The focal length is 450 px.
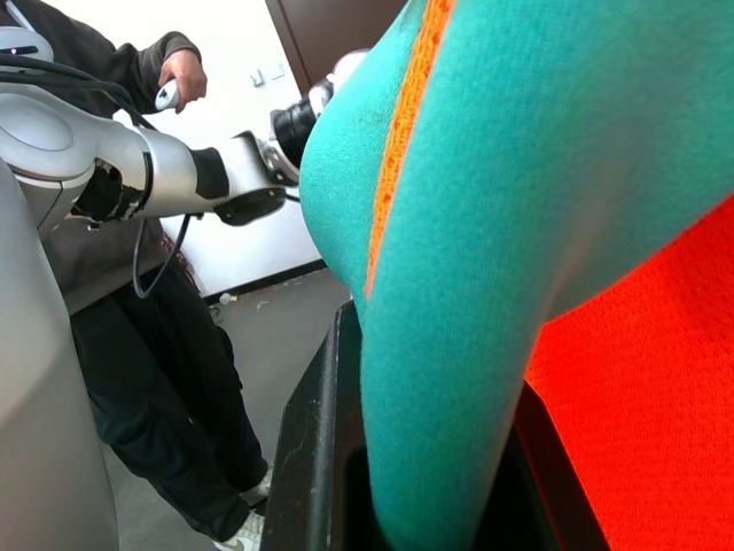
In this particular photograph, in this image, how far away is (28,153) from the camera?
0.246 meters

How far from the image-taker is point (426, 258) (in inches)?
2.15

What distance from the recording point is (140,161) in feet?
1.052

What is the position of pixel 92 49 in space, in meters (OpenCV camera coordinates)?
(-0.549, -0.460, 0.915)

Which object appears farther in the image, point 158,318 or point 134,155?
point 158,318

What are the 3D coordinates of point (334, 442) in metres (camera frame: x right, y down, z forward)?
(-0.004, 0.023, 0.061)

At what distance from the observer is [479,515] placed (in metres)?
0.060

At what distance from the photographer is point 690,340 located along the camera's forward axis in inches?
4.11

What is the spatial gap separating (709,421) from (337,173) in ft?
0.339

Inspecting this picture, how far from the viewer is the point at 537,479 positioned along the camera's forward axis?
0.061 m

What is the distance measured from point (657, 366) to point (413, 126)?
0.095 metres

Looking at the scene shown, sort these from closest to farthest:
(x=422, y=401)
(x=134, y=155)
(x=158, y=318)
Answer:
(x=422, y=401)
(x=134, y=155)
(x=158, y=318)

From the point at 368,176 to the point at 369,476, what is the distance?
51mm

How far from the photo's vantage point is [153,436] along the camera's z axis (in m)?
0.861

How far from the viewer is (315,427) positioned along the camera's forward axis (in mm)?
63

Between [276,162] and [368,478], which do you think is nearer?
[368,478]

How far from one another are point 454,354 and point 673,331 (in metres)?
0.081
